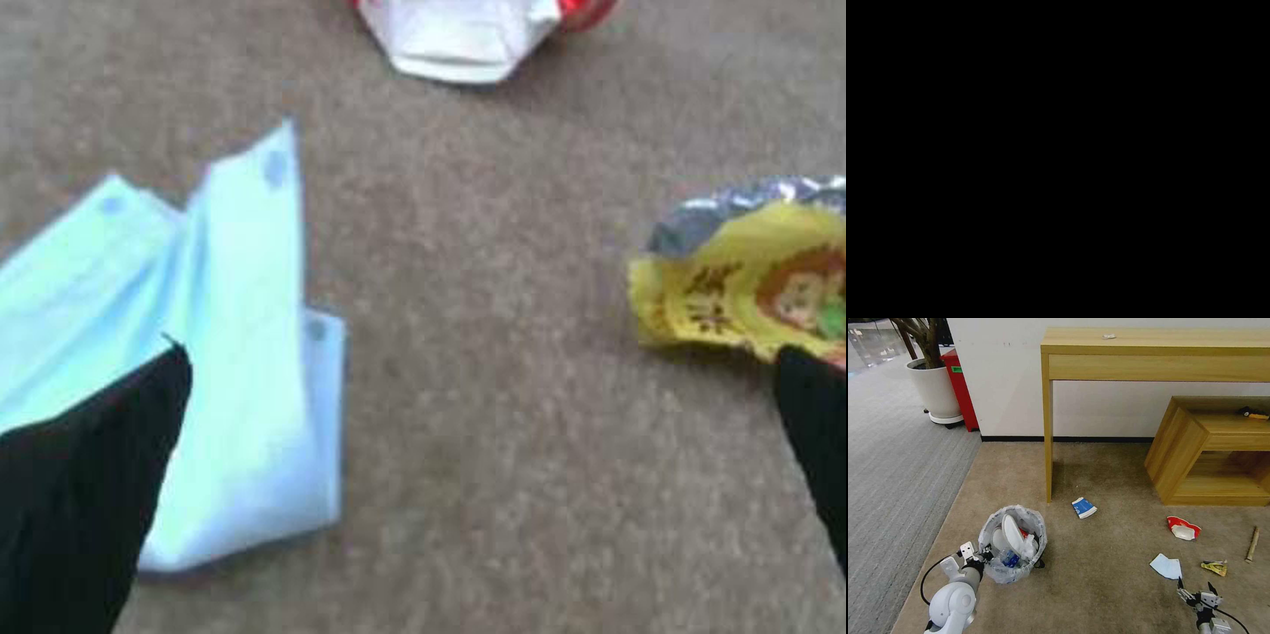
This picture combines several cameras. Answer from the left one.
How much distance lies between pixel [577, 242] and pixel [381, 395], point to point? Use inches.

Approximately 4.9 inches.

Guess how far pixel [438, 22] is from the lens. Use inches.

14.5 inches or so.

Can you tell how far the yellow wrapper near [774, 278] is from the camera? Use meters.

Looks like 0.267 meters.

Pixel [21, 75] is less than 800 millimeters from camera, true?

Yes

